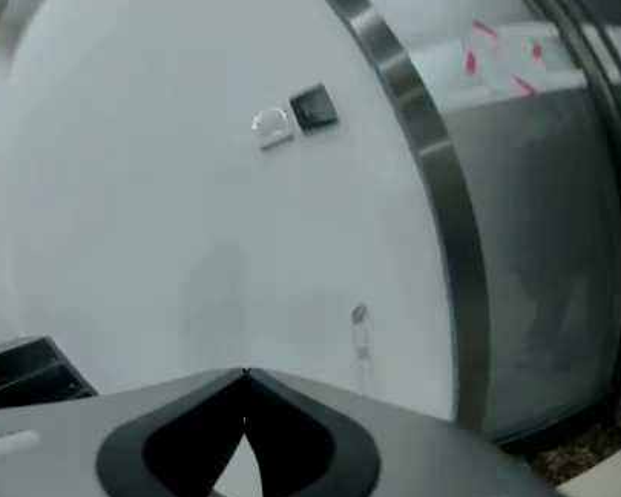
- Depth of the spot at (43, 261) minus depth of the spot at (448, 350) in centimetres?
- 24.4cm
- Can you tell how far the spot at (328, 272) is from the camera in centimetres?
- 52.6cm
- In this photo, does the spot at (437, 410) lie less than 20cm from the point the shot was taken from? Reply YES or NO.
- NO
